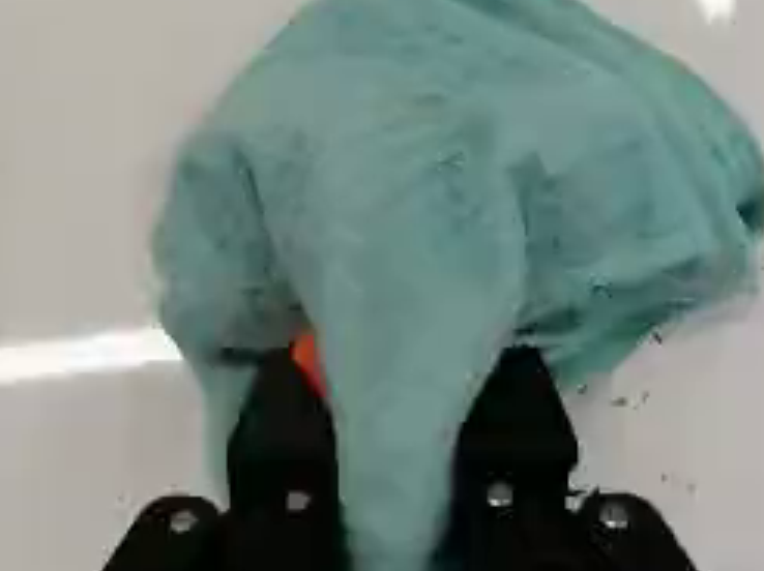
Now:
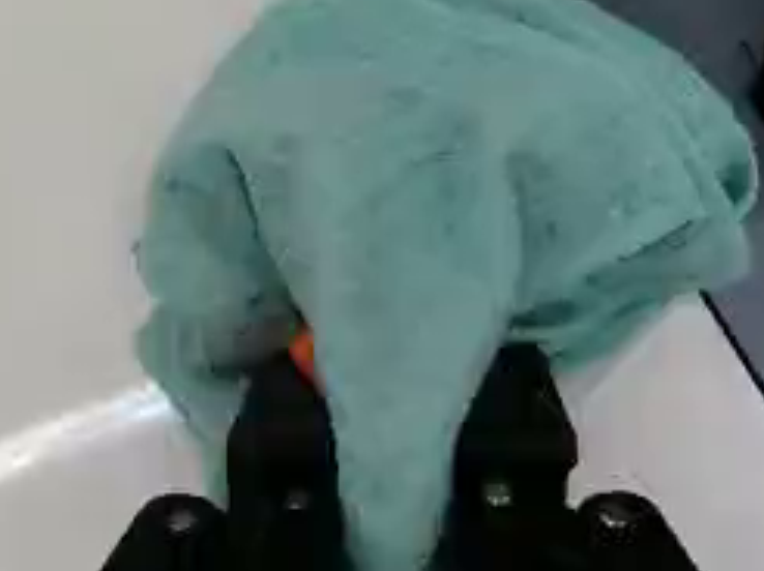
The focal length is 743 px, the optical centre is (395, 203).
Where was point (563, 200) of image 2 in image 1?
moved
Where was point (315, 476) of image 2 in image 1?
on the gripper
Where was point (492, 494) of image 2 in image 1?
on the gripper
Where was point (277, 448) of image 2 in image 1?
on the gripper
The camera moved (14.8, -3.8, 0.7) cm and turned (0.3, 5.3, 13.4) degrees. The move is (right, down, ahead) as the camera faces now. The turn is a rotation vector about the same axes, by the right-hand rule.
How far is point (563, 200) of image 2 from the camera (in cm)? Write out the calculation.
In image 1: it moved, so can't triangulate
Depth ≈ 15.2 cm
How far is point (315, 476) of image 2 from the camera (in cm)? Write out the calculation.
In image 1: it moves with the camera, so can't triangulate
Depth ≈ 12.3 cm
